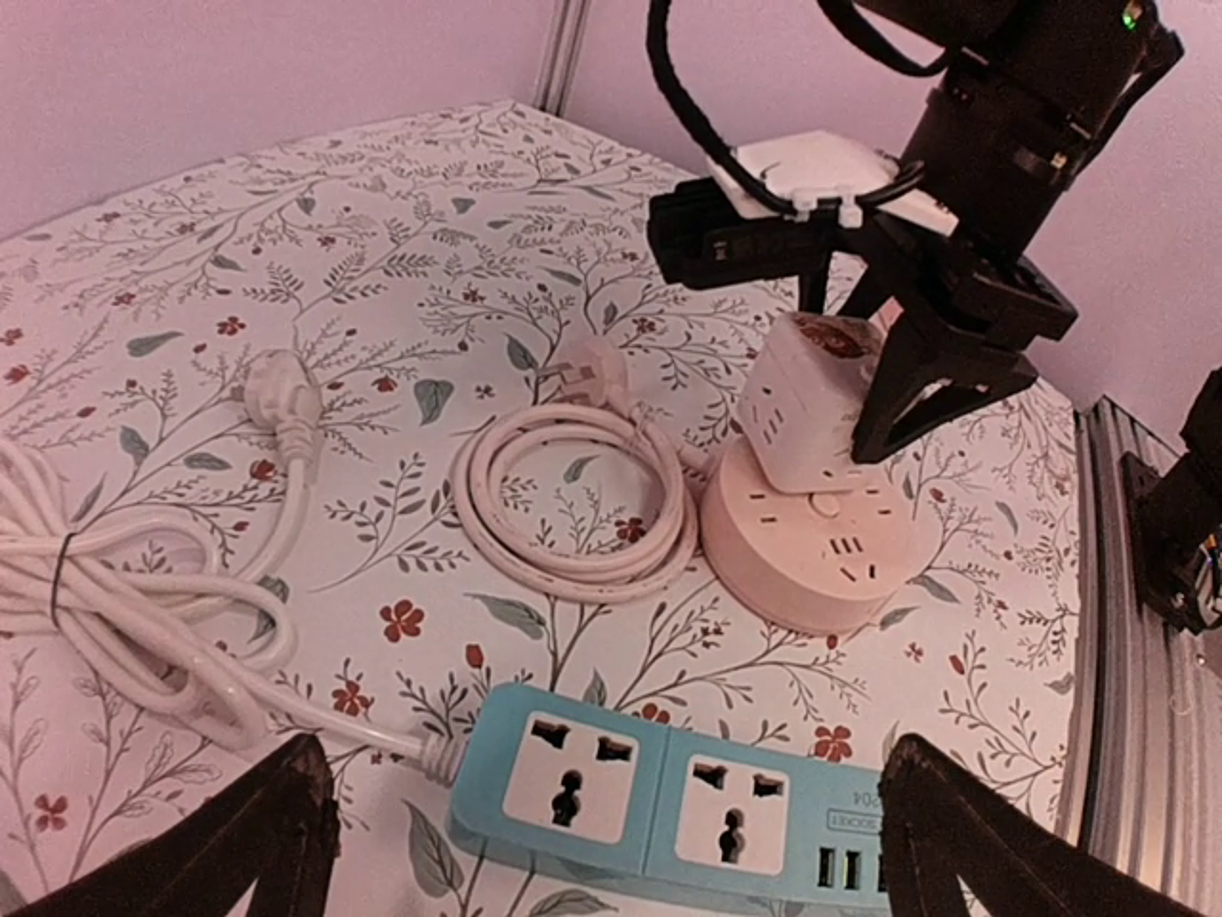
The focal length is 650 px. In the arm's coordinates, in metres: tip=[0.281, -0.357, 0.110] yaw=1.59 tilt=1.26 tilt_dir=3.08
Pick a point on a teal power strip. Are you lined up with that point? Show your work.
Teal power strip: at (575, 791)
Where the gripper would land if it went straight down: (518, 882)
Offset right in the image ≈ 0.011 m
Offset up in the image ≈ 0.023 m
Image right, in the arm's axes = (cos(yaw), sin(yaw)) = (cos(1.59), sin(1.59)) = (-0.019, 1.000)
Image up, in the arm's axes = (-sin(yaw), cos(yaw)) = (-1.000, -0.019)
Move = offset right × image right + offset up × image up = 0.011 × (-0.019, 1.000) + 0.023 × (-1.000, -0.019) = (-0.023, 0.011) m
Goal = tip + move = (0.281, -0.357) + (-0.023, 0.011) = (0.258, -0.346) m
Distance to move = √((-0.023)² + 0.011²) = 0.025 m
Lined up (within 0.02 m)? 0.025 ≥ 0.02, so no
